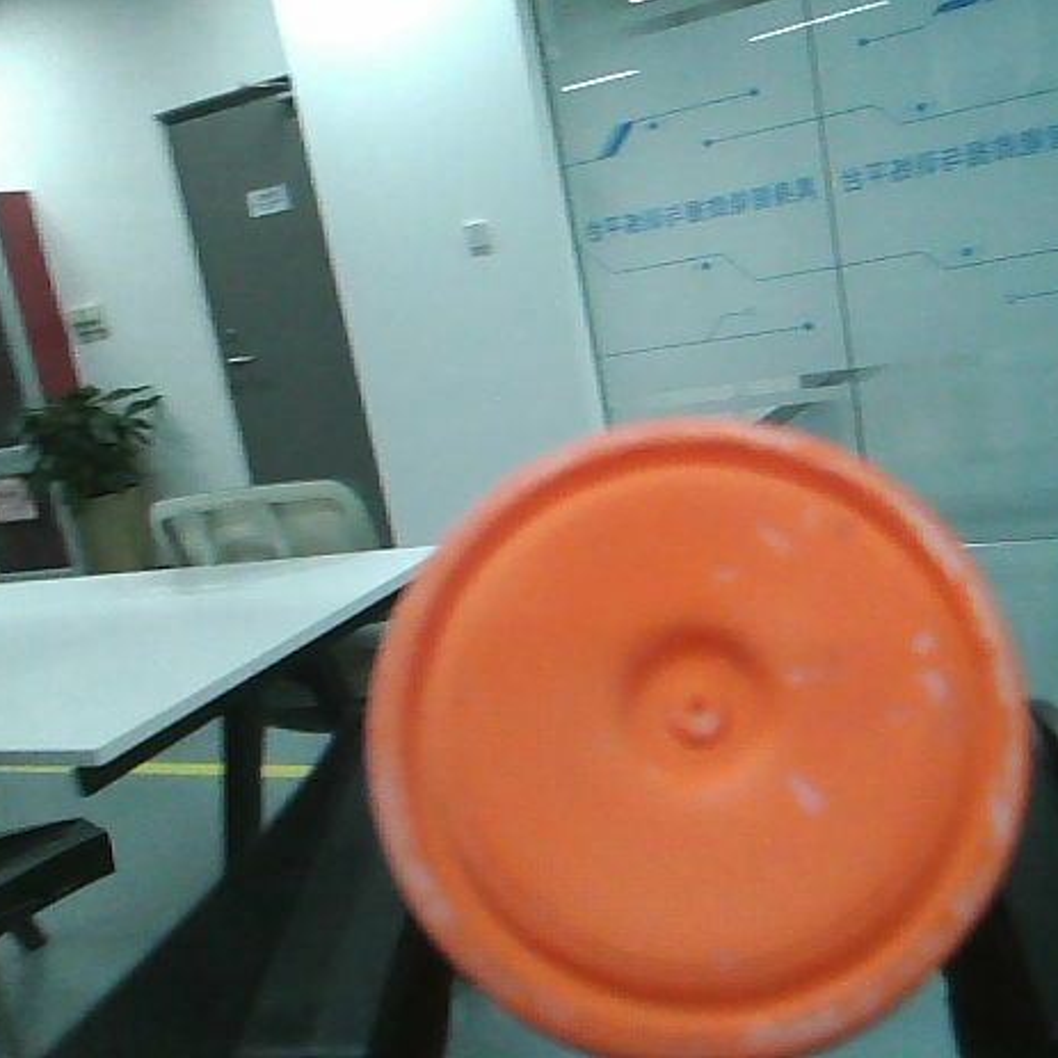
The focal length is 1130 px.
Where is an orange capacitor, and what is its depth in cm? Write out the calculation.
Position in the image: (700, 714)
Endpoints: (369, 739), (1027, 739)
Apparent size = 1027 - 369 = 658 px
True size ≈ 4.8 cm
Depth = focal length · true size / apparent size = 1130 · 4.8 / 658 = 8.2 cm
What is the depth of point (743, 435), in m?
0.089
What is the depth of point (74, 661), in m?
1.463
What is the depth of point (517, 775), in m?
0.081
